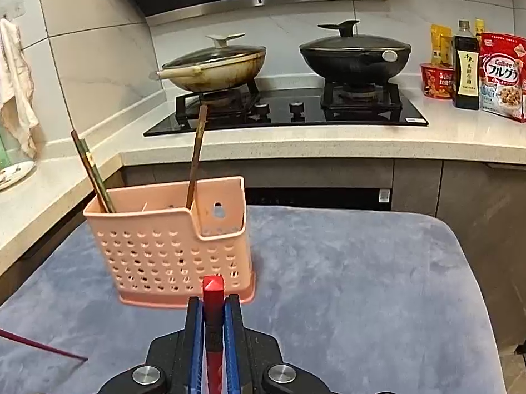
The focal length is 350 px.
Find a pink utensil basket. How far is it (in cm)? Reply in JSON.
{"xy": [158, 247], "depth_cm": 38.9}
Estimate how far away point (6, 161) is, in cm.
100.8
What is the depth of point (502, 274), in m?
0.712
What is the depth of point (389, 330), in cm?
34.3
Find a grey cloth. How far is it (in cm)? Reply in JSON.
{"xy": [368, 299], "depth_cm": 38.8}
